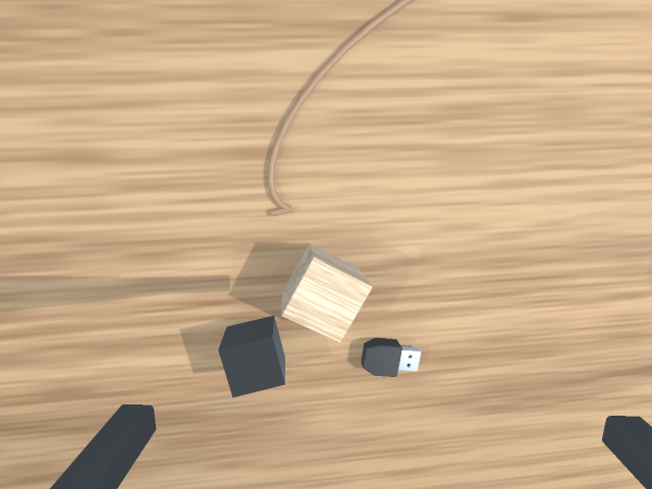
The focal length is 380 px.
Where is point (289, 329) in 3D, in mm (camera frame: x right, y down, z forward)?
(-19, 46, 203)

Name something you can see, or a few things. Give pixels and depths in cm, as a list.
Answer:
- plug [388,358]: 20.1 cm
- cube [324,293]: 16.9 cm

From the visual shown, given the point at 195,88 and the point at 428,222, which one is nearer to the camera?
the point at 195,88

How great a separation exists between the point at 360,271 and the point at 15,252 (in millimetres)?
166

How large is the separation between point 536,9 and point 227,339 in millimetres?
217

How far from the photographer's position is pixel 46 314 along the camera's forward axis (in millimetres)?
189

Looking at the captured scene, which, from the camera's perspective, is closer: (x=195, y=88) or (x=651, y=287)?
(x=195, y=88)

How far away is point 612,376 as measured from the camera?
0.758 feet

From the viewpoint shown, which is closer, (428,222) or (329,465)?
(428,222)

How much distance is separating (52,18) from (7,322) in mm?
144

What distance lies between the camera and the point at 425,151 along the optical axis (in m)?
0.191

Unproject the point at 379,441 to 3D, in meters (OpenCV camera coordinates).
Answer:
(0.032, 0.117, 0.224)

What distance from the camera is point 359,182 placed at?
19.1 cm

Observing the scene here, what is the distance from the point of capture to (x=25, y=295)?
0.186m

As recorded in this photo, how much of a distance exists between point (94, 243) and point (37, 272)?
0.102ft

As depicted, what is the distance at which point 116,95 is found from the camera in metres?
0.171

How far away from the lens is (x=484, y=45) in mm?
183

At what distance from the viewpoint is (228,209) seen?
0.613 ft
